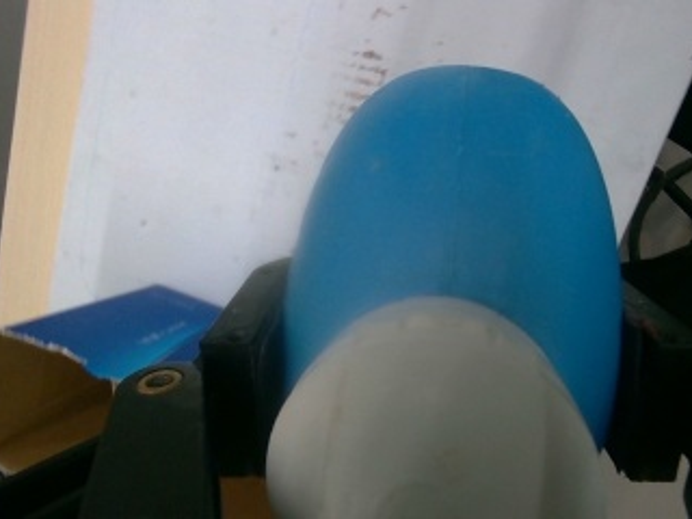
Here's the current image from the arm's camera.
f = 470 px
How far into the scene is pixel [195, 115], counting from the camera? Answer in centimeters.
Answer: Roughly 43.9 cm.
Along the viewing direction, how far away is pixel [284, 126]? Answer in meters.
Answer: Roughly 0.419 m.
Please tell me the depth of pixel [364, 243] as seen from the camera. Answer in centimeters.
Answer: Roughly 7.8 cm.
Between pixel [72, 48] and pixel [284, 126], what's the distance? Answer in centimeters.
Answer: Roughly 22.9 cm.
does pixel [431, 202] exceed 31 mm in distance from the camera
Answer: Yes.
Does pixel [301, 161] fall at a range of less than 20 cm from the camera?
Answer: No.
